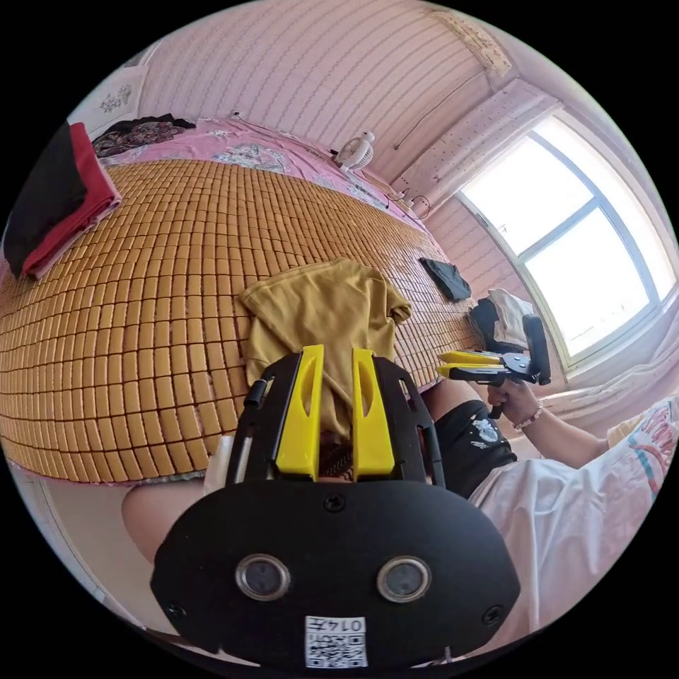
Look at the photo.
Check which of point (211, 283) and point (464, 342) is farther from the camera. That's point (464, 342).
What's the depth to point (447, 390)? 48.5 cm.
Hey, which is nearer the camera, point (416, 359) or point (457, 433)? Point (457, 433) is nearer.
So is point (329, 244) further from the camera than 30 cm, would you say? Yes
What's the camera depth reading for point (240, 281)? Point (240, 281) sits about 28.6 cm away.
